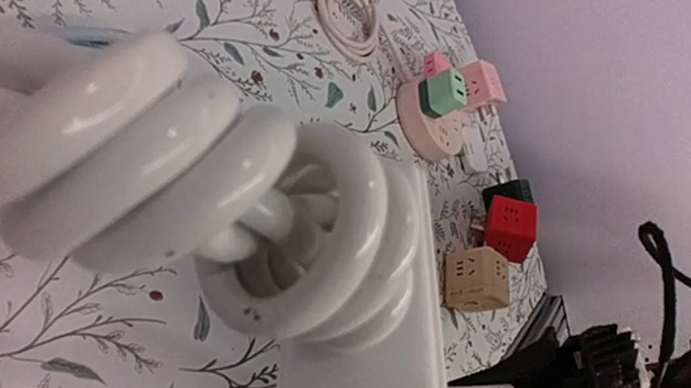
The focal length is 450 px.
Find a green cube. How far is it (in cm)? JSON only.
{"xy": [440, 93], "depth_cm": 44.9}
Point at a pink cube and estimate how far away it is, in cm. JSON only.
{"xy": [481, 77], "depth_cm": 58.9}
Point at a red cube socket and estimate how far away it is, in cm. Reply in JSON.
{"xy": [511, 218], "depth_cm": 51.8}
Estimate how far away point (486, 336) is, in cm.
51.9
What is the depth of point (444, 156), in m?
0.496
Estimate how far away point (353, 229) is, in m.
0.061
